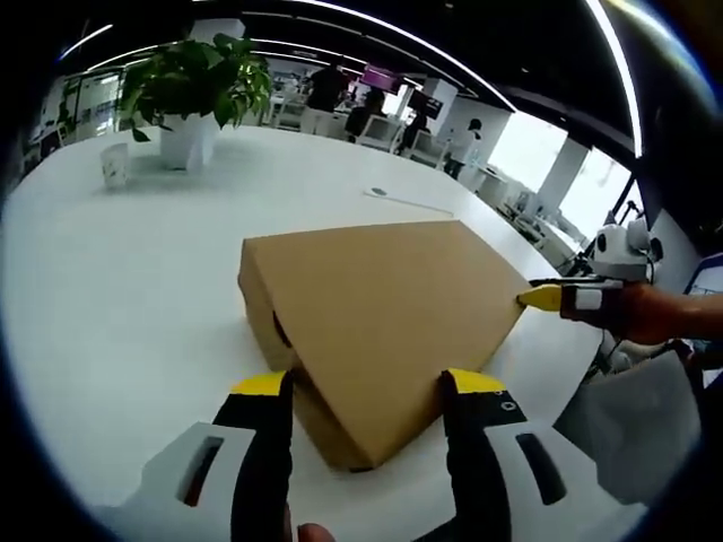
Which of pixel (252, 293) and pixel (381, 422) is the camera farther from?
pixel (252, 293)
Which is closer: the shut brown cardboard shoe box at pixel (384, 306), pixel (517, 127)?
the shut brown cardboard shoe box at pixel (384, 306)
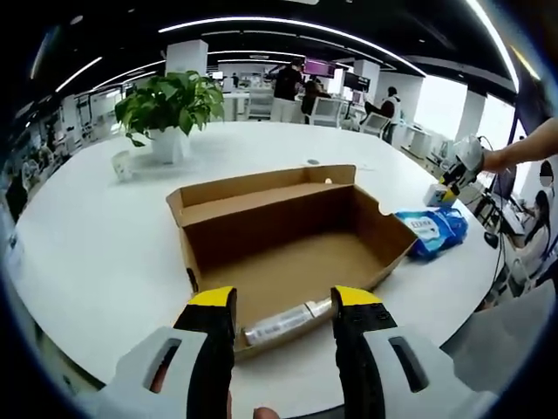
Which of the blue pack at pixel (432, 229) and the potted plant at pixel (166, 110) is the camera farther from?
the potted plant
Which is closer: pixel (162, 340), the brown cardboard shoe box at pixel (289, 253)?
pixel (162, 340)
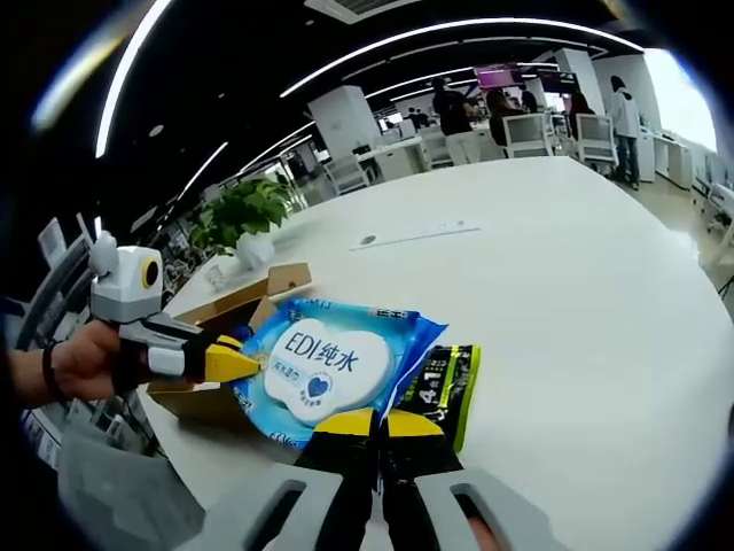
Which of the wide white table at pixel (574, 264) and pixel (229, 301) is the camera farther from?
pixel (229, 301)
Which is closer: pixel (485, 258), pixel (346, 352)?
pixel (346, 352)
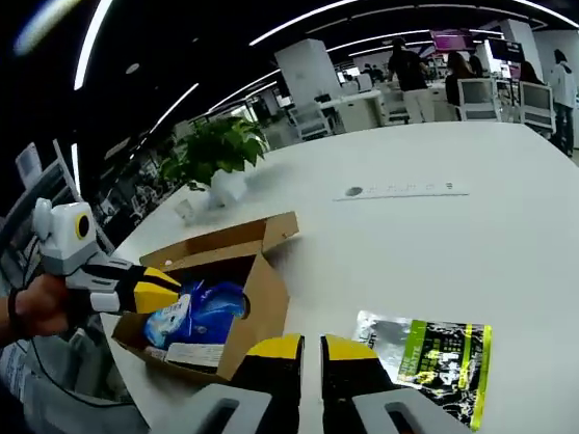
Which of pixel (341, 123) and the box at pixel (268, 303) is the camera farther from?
pixel (341, 123)
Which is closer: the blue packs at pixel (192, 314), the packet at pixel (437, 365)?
the packet
